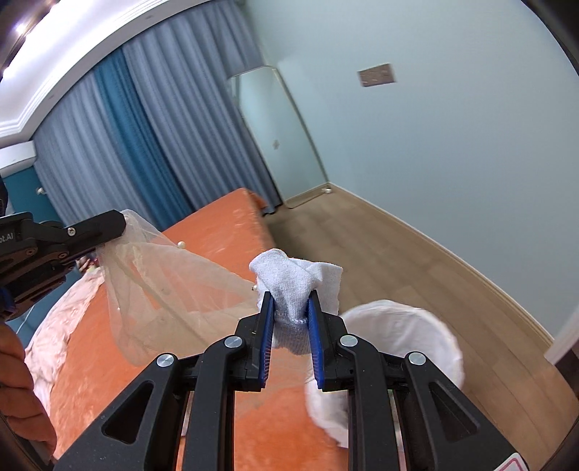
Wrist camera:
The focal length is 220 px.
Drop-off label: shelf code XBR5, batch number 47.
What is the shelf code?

The shelf code is XBR5.

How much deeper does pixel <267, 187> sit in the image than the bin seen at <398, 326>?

1.75 m.

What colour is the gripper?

The gripper is black.

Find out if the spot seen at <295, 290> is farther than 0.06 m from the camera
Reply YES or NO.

YES.

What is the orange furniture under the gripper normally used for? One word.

Sitting

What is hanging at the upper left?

Blue and grey curtains

